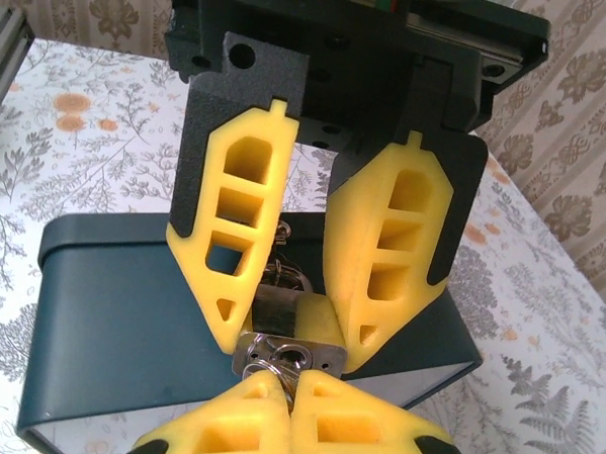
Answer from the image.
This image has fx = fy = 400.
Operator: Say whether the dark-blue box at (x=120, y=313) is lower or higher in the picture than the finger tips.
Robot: The dark-blue box at (x=120, y=313) is higher in the picture.
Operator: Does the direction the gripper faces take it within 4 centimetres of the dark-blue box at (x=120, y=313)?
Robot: No.
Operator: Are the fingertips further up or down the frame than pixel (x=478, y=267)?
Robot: The fingertips are further down in the frame.
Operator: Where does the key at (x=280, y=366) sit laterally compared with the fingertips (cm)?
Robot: It's 0.2 centimetres to the left.
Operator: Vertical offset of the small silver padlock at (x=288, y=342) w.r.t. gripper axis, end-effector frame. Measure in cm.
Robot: 0.6 centimetres up in the wrist view.
